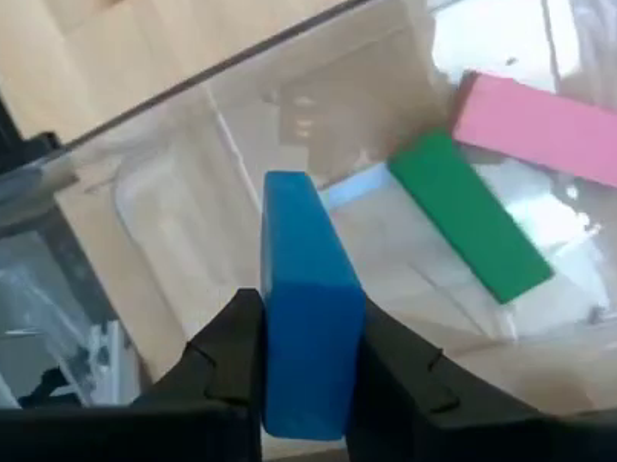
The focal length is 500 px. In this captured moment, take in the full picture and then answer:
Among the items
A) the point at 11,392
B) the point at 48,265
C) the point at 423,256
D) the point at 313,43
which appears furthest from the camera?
the point at 48,265

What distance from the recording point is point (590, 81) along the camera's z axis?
0.635 feet

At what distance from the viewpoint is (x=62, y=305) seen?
265mm

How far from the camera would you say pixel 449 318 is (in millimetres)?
238

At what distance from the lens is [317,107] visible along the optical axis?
210 mm

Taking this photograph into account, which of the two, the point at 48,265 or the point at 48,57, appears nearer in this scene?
the point at 48,57

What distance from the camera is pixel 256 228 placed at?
0.769ft

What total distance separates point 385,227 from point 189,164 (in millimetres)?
94

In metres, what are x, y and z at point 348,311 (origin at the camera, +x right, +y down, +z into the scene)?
(0.006, 0.013, 0.081)

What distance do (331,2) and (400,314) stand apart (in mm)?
142

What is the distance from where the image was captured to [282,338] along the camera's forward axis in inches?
3.13

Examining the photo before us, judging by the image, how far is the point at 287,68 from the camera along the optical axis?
8.09 inches

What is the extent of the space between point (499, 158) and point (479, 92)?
0.036 meters

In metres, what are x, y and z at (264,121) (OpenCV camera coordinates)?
(-0.020, -0.048, 0.215)

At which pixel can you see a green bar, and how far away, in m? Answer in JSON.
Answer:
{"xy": [467, 216], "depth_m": 0.198}

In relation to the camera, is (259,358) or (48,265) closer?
(259,358)

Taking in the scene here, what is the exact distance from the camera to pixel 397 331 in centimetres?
8.5

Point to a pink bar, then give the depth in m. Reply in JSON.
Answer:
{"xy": [574, 133], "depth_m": 0.183}

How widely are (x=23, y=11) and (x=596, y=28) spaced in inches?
9.23

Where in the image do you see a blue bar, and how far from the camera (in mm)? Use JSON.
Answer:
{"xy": [305, 303], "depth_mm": 80}
